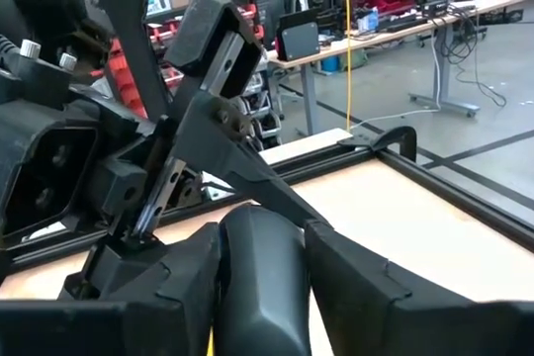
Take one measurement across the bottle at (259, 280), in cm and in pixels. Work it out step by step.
True size ≈ 2.4 cm
Endpoints: (221, 280), (307, 280)
Size in the image = 307 − 221 = 86 px
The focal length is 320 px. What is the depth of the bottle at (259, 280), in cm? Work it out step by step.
Depth = focal length × true size / size in the image = 320 × 2.4 / 86 = 8.9 cm
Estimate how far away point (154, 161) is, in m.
0.159
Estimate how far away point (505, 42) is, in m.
3.854
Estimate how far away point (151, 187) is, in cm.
16.3
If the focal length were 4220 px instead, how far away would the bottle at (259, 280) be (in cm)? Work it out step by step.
Depth = focal length × true size / size in the image = 4220 × 2.4 / 86 = 117.8 cm
